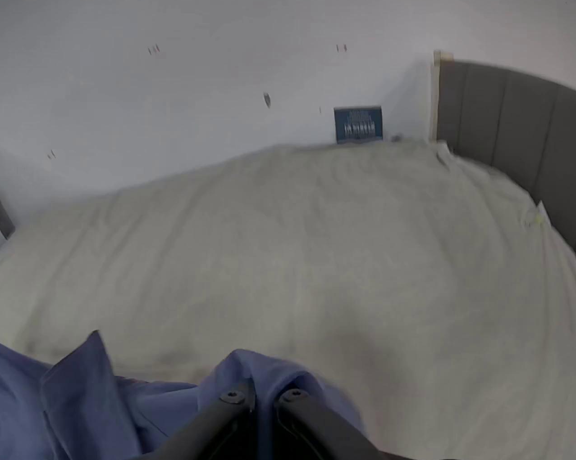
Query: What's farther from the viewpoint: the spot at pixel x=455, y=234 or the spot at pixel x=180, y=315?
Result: the spot at pixel x=455, y=234
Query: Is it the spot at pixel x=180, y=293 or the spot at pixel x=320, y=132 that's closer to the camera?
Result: the spot at pixel x=180, y=293
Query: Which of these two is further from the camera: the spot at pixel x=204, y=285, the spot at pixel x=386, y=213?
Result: the spot at pixel x=386, y=213
